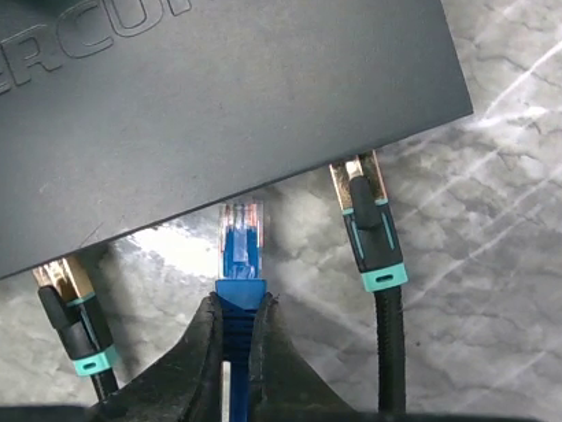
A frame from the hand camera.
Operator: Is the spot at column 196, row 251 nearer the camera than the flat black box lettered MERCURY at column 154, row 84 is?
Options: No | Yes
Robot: No
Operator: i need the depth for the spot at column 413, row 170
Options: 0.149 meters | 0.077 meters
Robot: 0.149 meters
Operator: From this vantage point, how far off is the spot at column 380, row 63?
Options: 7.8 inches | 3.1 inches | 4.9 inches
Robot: 4.9 inches
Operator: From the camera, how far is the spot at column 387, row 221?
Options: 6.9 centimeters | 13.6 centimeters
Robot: 13.6 centimeters
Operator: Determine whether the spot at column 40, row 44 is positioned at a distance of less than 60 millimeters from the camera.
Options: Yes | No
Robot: No
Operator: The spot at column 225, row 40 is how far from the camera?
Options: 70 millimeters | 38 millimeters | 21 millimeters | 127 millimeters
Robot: 127 millimeters
